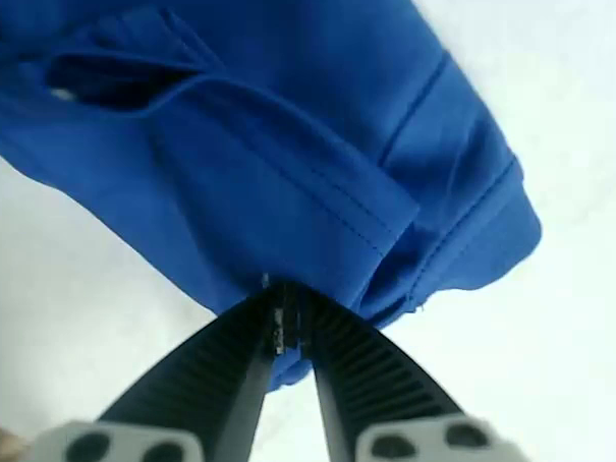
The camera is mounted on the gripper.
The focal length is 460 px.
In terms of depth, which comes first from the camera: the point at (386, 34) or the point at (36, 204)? The point at (386, 34)
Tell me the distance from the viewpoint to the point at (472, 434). 76 millimetres
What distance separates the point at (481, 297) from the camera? 172 millimetres
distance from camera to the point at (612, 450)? 202 millimetres
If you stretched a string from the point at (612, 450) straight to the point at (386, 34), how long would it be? 206 millimetres
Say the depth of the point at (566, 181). 156 millimetres
